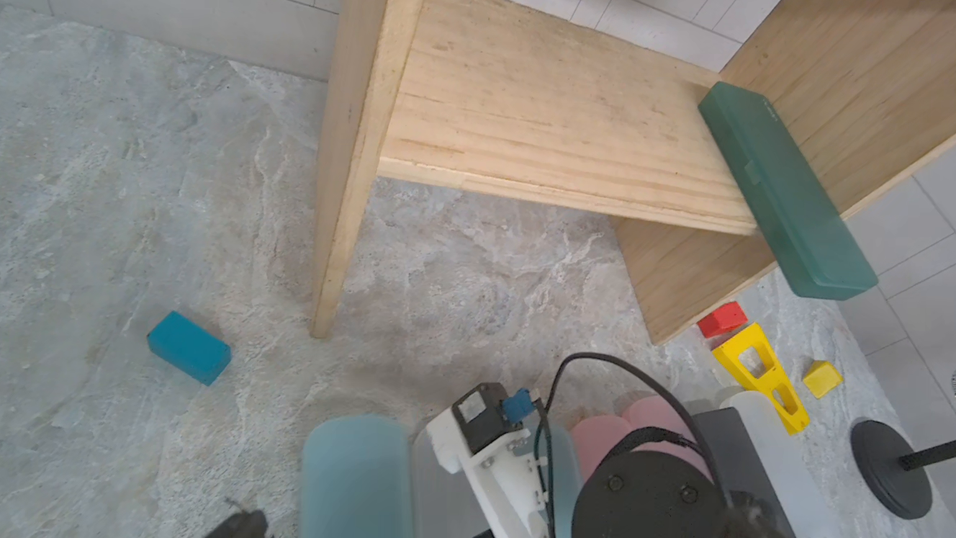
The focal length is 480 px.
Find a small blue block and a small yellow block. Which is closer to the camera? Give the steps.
Small blue block: at (177, 338), depth ≈ 35.0 cm
Small yellow block: at (821, 381), depth ≈ 63.2 cm
Comparison: 35.0 < 63.2
Closer to the camera: small blue block
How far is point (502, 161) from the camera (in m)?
0.295
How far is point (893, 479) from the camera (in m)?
0.594
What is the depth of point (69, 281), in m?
0.358
